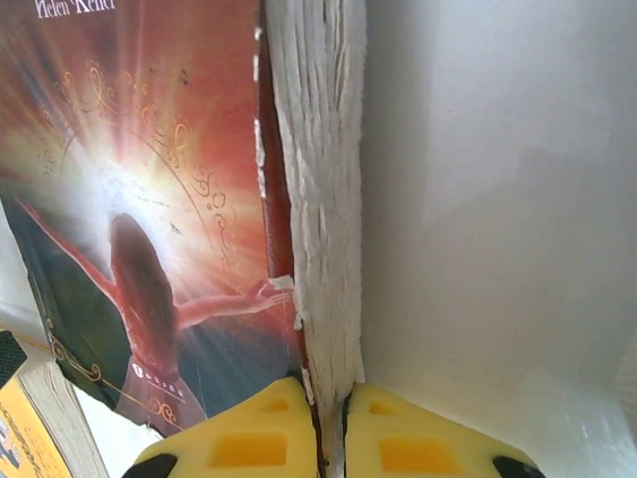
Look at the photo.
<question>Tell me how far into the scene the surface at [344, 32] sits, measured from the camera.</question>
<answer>Roughly 6.4 centimetres.</answer>
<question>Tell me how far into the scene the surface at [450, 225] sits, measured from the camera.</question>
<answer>Roughly 7.2 centimetres.</answer>
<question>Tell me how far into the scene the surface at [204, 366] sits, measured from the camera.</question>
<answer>Roughly 11.0 centimetres.</answer>
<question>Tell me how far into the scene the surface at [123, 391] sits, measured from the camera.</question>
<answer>Roughly 14.8 centimetres.</answer>
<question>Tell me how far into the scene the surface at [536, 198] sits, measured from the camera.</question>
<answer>Roughly 6.3 centimetres.</answer>
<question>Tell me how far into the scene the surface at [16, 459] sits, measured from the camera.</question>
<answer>Roughly 28.5 centimetres.</answer>
